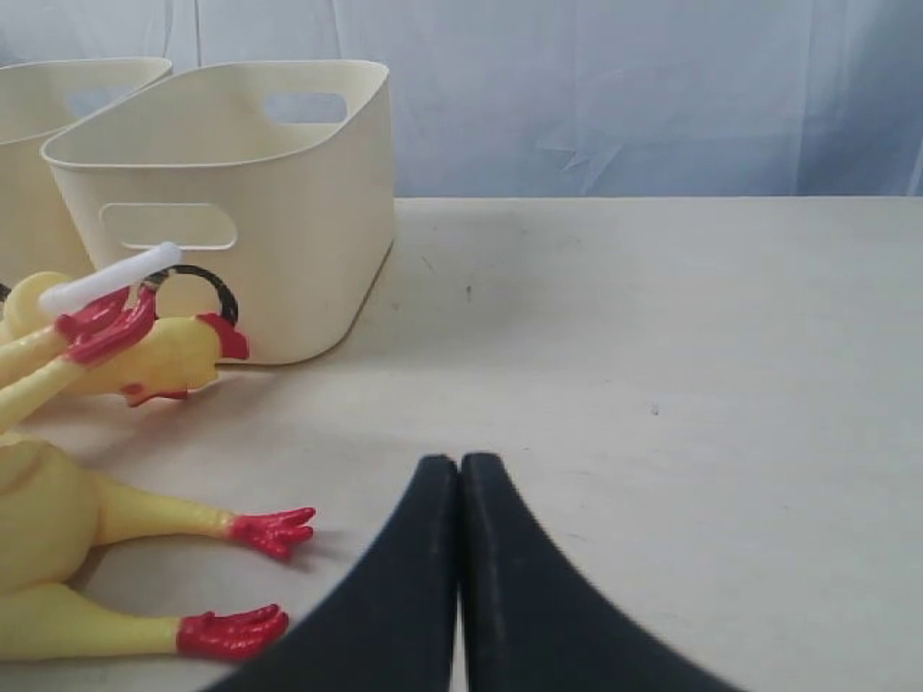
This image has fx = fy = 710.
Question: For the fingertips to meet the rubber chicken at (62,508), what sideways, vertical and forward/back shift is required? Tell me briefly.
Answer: It needs 16.8 cm to the left, 11.3 cm down and 16.1 cm forward.

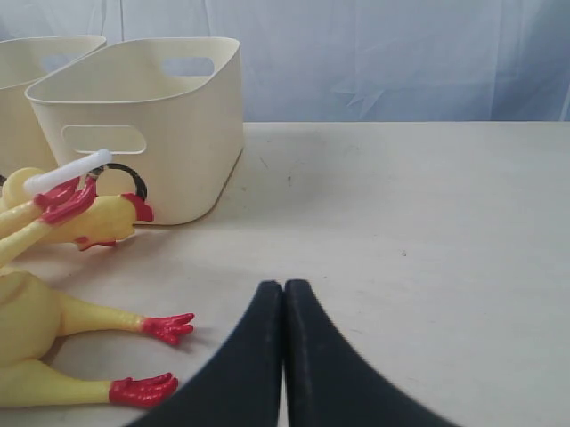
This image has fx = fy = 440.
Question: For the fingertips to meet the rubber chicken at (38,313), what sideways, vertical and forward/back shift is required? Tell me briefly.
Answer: It needs 16.8 cm to the left, 11.3 cm down and 16.1 cm forward.

